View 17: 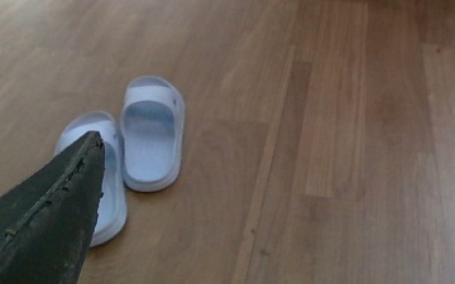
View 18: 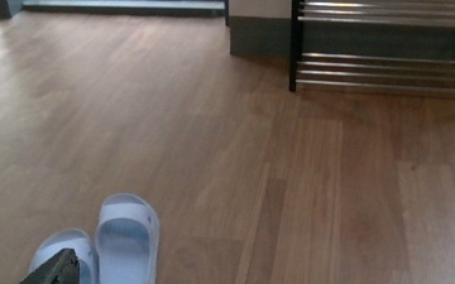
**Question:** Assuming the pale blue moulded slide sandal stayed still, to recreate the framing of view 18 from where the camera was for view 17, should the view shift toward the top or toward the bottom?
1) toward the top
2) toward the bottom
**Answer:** 1)

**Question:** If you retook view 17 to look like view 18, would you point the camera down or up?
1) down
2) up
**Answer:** 2)

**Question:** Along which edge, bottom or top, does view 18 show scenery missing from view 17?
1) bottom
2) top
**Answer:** 2)

